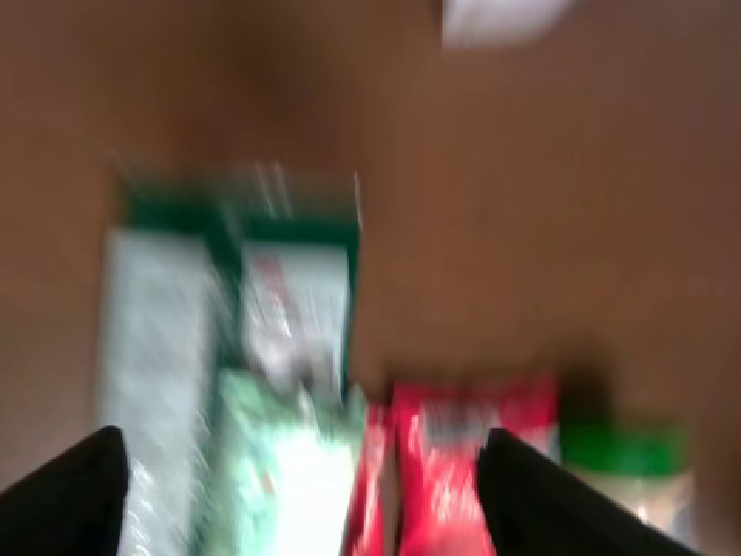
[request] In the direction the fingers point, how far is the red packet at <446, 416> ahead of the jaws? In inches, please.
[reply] 5.6 in
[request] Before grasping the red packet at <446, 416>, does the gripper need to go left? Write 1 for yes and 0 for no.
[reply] 0
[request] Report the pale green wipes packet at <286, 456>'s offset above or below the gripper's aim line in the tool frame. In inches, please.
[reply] 4.6 in down
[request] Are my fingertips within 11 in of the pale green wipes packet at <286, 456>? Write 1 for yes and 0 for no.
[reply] 1
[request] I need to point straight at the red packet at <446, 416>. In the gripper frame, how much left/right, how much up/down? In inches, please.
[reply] 3.2 in right, 4.6 in down
